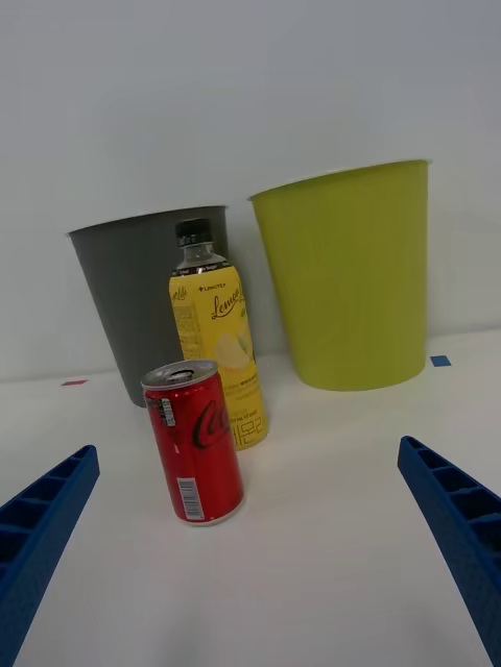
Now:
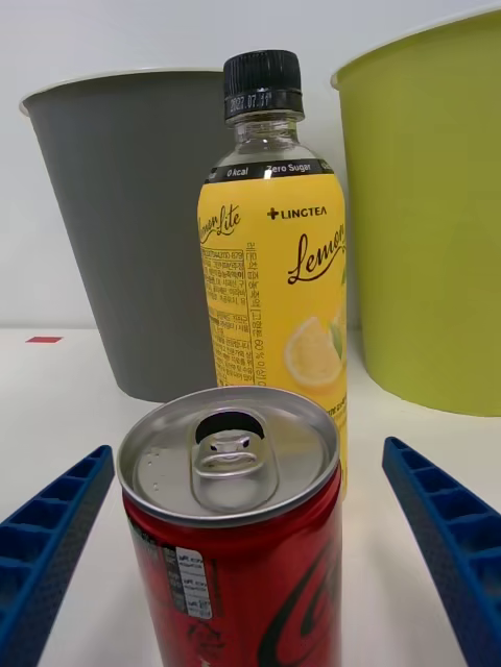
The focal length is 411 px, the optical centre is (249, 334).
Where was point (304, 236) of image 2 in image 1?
[216, 296]
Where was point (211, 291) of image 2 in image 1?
[179, 327]
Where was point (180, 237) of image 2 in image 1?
[164, 300]
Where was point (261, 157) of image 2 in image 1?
[196, 264]
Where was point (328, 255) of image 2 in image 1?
[230, 304]
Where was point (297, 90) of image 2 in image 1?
[209, 233]
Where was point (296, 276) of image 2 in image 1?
[215, 315]
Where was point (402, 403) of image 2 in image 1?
[314, 391]
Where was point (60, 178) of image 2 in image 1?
[91, 273]
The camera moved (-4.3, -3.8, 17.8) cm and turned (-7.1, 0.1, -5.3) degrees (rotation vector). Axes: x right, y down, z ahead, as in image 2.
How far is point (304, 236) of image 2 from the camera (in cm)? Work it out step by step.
Same point in image 1: (216, 296)
Lens distortion: small
Without the rotation = (216, 296) rotated by (7.1, -0.1, 5.3) degrees = (221, 241)
Shift in x = 221 - 304 = -83 px
Pixels from centre = 221 - 249 = -28 px
Depth = (focal length * move right - pixels from centre * move ahead) / shift = (411 * (-4.3) - (-28) * 17.8) / (-83) = (-1767.3 - (-498.4)) / (-83) = -1268.9 / (-83) = 15.3 cm
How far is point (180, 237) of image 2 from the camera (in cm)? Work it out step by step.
Same point in image 1: (164, 300)
Lens distortion: small
Without the rotation = (164, 300) rotated by (7.1, -0.1, 5.3) degrees = (168, 240)
Shift in x = 168 - 180 = -12 px
Pixels from centre = 168 - 249 = -81 px
Depth = (focal length * move right - pixels from centre * move ahead) / shift = (411 * (-4.3) - (-81) * 17.8) / (-12) = (-1767.3 - (-1441.8)) / (-12) = -325.5 / (-12) = 27.1 cm
